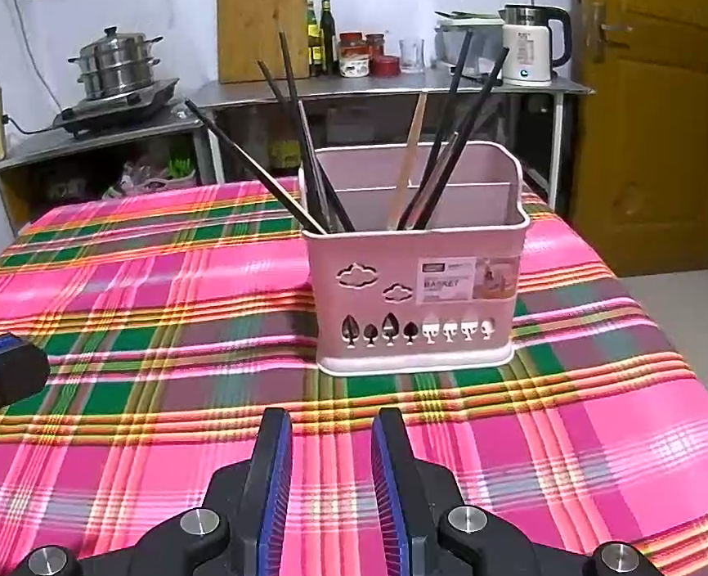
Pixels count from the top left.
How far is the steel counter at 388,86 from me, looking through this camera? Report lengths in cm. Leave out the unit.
134.3
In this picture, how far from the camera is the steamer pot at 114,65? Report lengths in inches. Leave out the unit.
51.2
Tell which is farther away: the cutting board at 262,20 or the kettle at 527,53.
cutting board
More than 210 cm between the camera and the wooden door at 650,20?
no
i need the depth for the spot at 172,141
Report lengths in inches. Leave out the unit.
53.5
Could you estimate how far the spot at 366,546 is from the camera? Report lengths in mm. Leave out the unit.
242
